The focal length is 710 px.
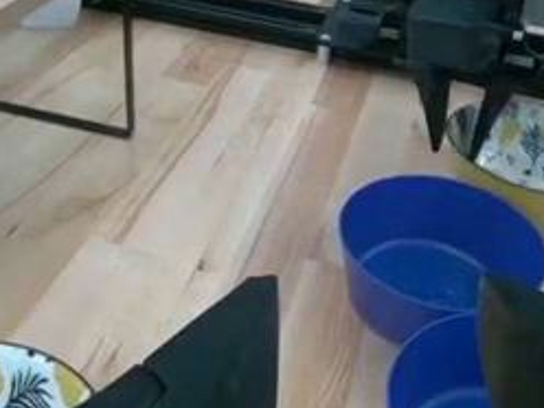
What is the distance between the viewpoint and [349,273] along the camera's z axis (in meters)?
0.40

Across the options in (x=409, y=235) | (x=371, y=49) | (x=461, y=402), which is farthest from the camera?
(x=371, y=49)

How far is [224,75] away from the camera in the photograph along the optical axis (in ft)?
2.11

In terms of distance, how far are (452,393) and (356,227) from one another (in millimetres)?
115

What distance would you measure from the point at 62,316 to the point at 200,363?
0.34 meters

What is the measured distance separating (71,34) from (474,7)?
16.36 inches

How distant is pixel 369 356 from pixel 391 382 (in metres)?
0.06

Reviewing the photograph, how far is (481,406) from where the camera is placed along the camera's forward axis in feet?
1.19

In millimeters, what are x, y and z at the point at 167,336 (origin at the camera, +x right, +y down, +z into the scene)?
(-55, 71, 389)

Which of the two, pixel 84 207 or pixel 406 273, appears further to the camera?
pixel 84 207

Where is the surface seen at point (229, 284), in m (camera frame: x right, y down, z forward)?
(-0.024, 0.047, 0.426)

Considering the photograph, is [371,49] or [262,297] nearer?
[262,297]

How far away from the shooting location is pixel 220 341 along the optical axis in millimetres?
82

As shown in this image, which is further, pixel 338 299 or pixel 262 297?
pixel 338 299

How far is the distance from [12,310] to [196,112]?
24.2 centimetres

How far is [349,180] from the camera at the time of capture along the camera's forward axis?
522 millimetres

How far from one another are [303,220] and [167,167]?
4.33 inches

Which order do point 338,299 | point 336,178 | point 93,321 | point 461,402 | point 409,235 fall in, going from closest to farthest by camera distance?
point 461,402 → point 93,321 → point 338,299 → point 409,235 → point 336,178

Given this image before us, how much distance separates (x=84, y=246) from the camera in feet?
1.45

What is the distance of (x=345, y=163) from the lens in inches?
21.28

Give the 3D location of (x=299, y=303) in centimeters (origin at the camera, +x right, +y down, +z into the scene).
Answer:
(1.7, 5.8, 41.6)

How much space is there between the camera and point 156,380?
0.236 ft

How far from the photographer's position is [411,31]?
40.8 cm
